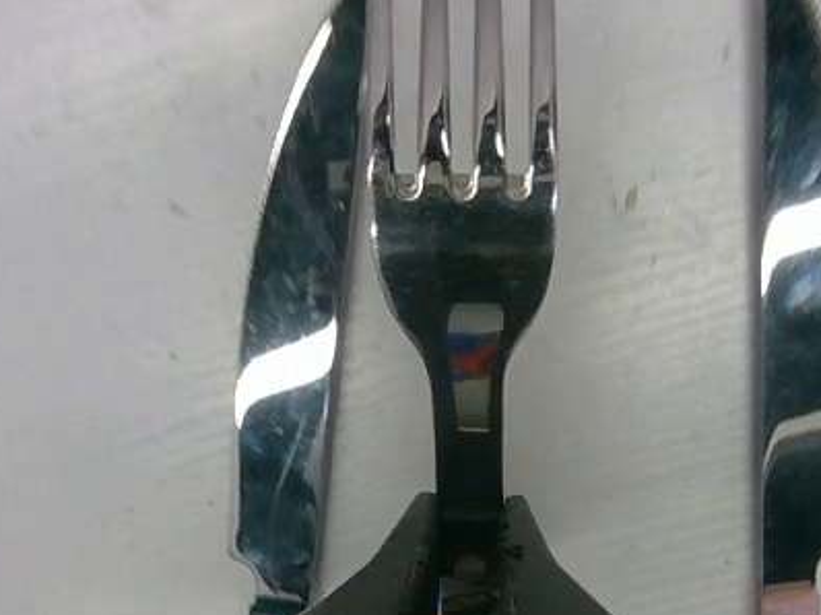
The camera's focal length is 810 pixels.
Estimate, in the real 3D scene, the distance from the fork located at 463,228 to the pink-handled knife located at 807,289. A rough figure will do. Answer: 6cm.
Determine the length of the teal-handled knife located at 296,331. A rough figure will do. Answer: 11cm.
